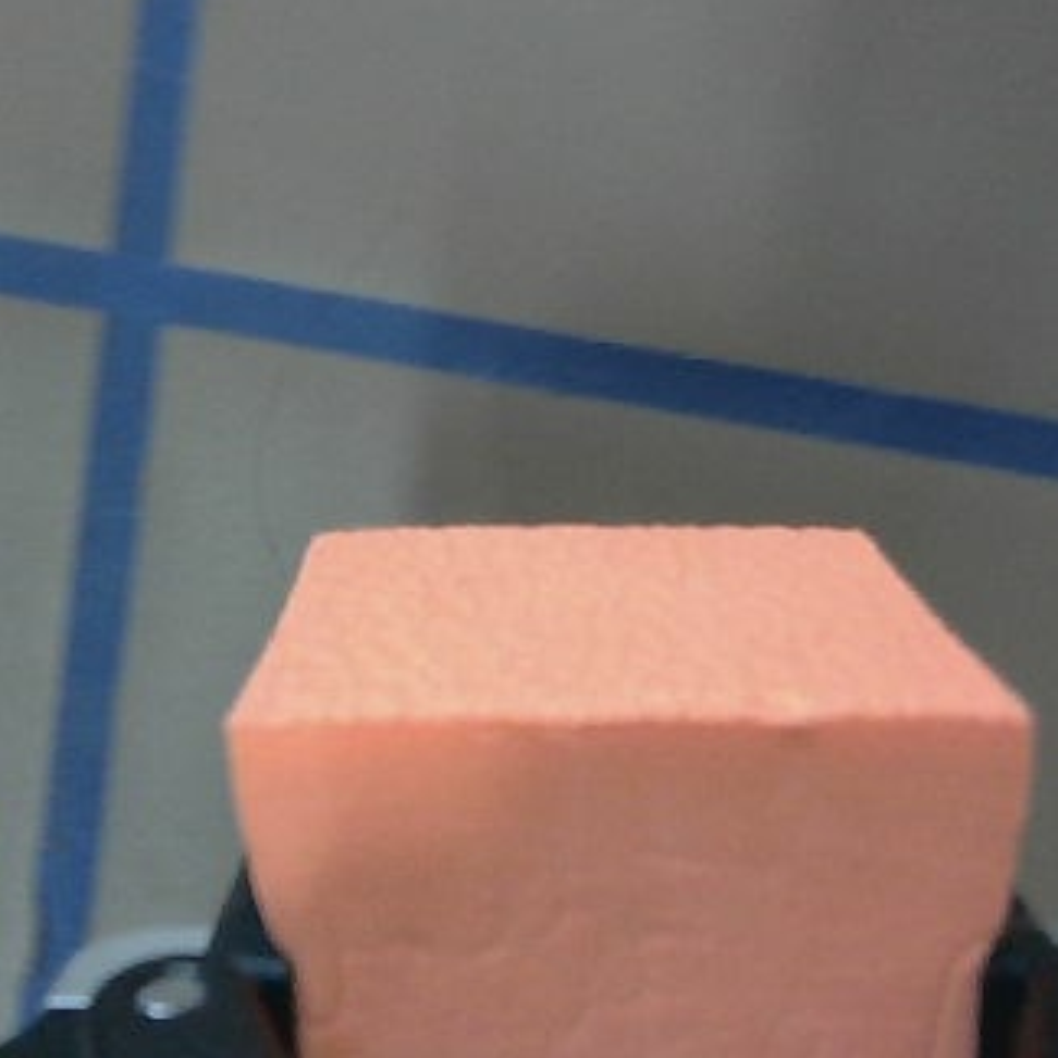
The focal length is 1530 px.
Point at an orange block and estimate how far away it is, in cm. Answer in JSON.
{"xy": [631, 821], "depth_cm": 11.0}
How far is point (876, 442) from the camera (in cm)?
24.7
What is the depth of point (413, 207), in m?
0.24
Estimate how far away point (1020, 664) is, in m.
0.25
